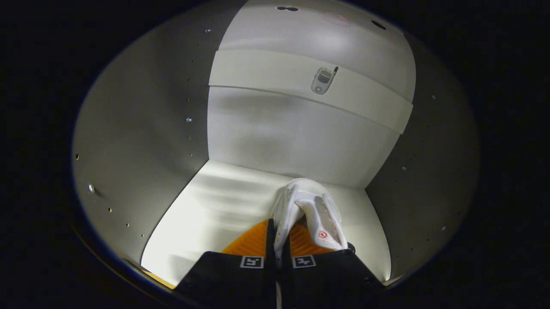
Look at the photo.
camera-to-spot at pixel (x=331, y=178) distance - 10 inches
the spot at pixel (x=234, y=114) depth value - 8 inches
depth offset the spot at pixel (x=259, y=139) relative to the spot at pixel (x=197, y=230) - 4 inches
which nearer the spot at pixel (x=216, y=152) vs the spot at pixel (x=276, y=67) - the spot at pixel (x=276, y=67)
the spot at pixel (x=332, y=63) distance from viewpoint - 6 inches
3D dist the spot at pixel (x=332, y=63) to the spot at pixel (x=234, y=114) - 7 inches
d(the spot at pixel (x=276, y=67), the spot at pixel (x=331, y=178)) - 9 inches
